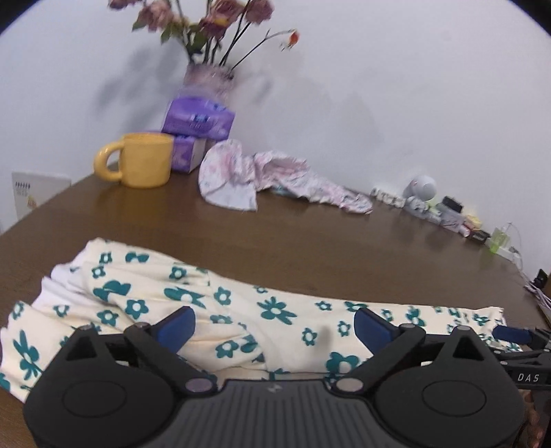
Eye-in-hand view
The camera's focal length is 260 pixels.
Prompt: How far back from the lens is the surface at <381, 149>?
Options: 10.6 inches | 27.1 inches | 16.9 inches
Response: 27.1 inches

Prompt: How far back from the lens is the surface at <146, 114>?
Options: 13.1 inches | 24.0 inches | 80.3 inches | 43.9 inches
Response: 24.0 inches

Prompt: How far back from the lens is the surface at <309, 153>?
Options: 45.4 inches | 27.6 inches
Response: 27.6 inches

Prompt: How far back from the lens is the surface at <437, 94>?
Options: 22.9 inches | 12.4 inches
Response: 22.9 inches

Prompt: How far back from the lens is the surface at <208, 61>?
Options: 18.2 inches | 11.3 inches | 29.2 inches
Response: 18.2 inches

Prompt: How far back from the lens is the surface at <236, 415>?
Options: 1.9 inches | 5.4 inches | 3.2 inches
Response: 1.9 inches

